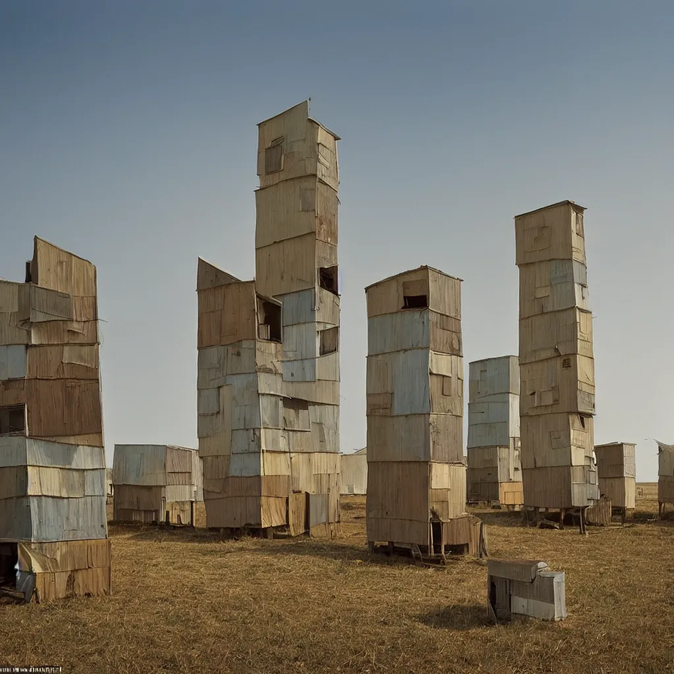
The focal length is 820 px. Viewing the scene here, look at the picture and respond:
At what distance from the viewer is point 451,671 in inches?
521

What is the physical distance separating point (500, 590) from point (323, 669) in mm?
4800

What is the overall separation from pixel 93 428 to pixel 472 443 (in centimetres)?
3563

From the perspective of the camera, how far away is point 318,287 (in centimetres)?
3372

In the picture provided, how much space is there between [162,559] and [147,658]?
11.2 m

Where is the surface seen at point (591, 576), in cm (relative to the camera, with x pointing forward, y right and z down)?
(2169, 672, 632)

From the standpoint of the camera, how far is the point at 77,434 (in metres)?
18.7

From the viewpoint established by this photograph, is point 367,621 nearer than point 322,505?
Yes

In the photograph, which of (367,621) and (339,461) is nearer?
(367,621)

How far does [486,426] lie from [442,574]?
29.1 meters

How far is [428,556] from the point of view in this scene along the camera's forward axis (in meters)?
24.2

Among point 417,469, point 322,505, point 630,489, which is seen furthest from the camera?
point 630,489

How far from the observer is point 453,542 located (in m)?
24.7

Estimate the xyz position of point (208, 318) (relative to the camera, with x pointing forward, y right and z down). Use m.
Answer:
(32.28, -5.03, -0.71)

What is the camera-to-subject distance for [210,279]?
32.4 m

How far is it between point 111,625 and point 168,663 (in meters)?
2.58

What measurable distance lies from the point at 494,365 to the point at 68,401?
35465 mm

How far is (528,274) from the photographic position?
3647 cm

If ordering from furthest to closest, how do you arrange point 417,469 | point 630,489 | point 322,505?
point 630,489, point 322,505, point 417,469

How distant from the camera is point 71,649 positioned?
46.6 ft

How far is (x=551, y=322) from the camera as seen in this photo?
1398 inches

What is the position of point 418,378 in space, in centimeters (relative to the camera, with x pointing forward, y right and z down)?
(2514, 249, 128)

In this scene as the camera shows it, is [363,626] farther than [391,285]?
No
